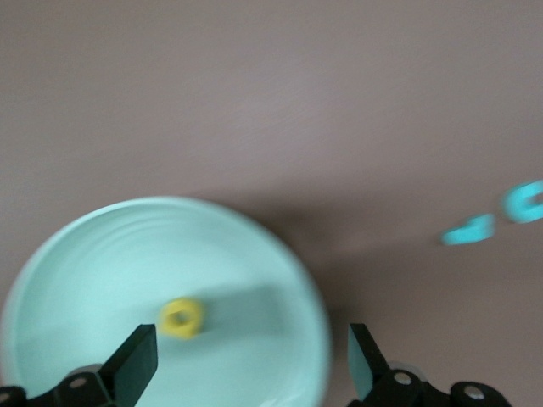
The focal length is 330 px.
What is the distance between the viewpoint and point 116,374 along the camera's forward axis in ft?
0.374

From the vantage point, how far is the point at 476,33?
20.3 centimetres

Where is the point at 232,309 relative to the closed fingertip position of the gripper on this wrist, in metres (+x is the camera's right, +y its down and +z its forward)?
(-0.017, 0.005, 0.052)

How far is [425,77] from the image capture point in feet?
0.677

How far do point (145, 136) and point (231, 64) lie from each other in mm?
71

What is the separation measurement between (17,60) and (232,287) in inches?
7.79

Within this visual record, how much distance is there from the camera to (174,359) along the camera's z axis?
0.726ft

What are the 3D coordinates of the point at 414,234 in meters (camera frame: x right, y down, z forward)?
(0.093, 0.018, 0.217)

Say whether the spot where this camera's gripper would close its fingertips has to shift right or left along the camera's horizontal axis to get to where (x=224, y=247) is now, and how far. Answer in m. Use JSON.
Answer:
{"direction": "left", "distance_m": 0.021}

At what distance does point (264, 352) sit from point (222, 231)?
8.8 centimetres

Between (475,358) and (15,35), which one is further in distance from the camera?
(475,358)

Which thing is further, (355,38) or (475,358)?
(475,358)

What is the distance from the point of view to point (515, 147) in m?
0.211

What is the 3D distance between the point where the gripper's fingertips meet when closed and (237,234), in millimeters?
58

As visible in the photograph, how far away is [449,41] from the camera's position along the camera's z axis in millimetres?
204

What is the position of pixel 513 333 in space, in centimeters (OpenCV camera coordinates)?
(16.5, 8.7, 22.4)

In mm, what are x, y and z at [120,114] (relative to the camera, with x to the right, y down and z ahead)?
(-99, -60, 209)

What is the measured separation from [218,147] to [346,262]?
4.44 inches

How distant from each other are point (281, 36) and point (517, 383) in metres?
0.284

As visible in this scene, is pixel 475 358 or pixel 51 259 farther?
pixel 475 358

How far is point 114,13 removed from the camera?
203 mm

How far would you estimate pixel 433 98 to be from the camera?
208 mm

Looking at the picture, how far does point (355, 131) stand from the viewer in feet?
0.688

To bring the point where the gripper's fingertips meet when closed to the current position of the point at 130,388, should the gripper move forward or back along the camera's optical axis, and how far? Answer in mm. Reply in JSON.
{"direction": "back", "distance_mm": 42}

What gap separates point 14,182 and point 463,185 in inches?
11.58
